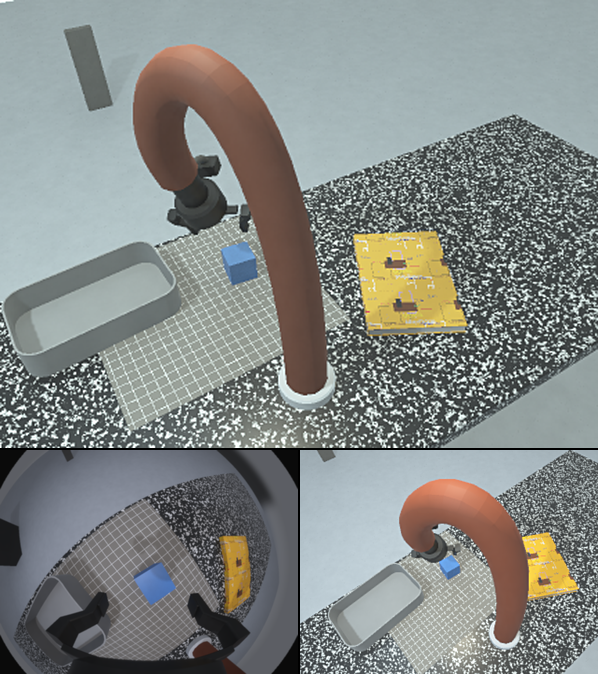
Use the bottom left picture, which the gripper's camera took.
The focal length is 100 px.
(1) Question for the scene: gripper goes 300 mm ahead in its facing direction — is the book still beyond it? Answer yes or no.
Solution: no
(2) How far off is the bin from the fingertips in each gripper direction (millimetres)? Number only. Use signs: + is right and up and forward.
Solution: -227, -94, +43
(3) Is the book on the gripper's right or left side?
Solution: right
